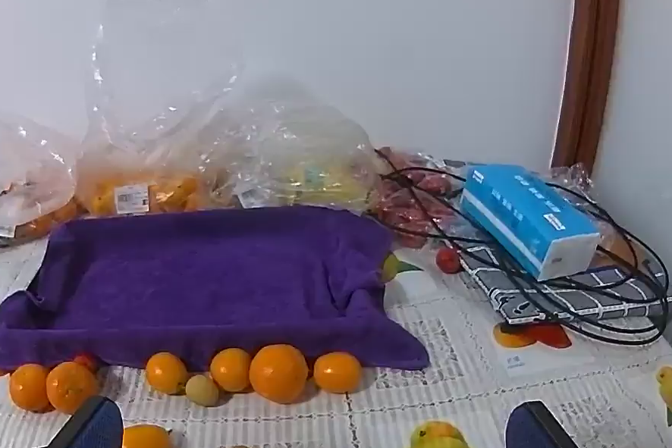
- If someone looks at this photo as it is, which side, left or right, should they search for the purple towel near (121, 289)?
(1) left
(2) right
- 1
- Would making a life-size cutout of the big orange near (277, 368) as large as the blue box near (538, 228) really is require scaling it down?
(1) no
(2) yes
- 1
